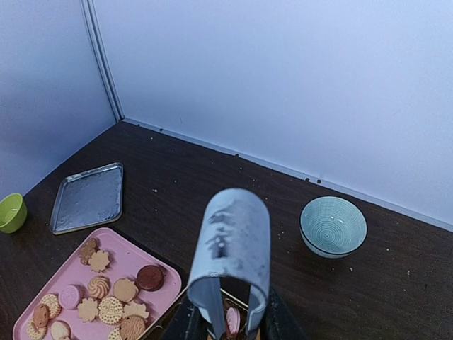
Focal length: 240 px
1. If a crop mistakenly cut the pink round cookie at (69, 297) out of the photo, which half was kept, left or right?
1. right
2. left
1
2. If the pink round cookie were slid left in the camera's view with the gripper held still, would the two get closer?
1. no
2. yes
1
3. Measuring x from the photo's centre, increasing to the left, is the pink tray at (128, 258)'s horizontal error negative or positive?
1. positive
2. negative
1
